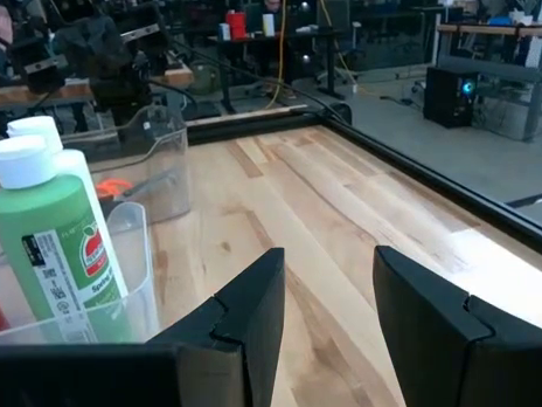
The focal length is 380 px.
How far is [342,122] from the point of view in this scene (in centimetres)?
73.5

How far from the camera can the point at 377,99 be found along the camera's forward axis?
4.470 meters

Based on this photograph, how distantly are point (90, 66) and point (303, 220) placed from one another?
321 millimetres

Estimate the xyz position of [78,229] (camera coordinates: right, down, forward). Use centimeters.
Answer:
(-11.0, 1.5, 22.8)

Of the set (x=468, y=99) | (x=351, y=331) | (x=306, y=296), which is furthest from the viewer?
(x=468, y=99)

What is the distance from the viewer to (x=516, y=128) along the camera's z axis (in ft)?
10.126

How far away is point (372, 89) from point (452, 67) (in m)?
1.660

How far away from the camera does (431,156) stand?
2.816 m

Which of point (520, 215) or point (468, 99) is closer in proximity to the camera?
point (520, 215)

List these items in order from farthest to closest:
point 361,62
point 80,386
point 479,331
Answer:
point 361,62, point 479,331, point 80,386

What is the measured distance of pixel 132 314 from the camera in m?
0.229

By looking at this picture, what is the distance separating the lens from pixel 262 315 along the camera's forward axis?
0.230 feet

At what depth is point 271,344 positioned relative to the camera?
8.1 centimetres

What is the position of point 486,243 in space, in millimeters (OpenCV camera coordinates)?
(220, 41, 371)

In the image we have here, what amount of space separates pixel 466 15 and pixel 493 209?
3.765 meters

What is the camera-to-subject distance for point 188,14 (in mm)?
4386

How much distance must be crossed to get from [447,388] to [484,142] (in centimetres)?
343.1

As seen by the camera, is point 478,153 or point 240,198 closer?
point 240,198

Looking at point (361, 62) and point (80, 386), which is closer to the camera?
point (80, 386)

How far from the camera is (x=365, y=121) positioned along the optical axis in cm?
376.0

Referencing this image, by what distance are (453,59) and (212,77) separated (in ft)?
9.521

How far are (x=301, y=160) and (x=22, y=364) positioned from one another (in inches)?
23.34

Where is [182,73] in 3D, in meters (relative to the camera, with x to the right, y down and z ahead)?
(-0.369, -0.550, 1.643)
